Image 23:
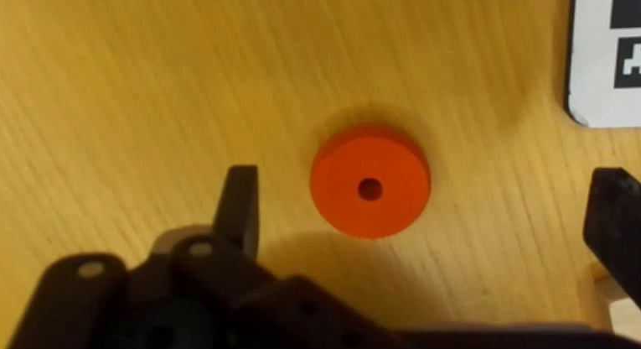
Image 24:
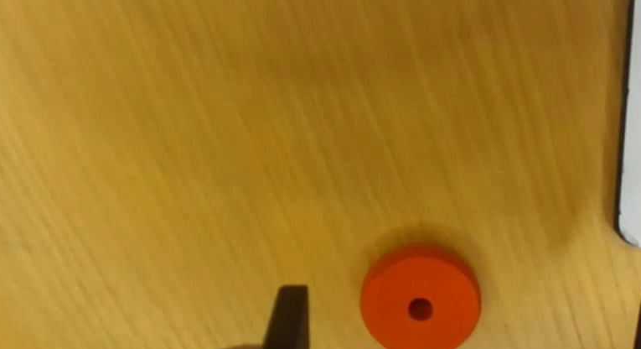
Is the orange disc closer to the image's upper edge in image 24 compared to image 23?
no
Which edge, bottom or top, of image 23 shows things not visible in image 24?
bottom
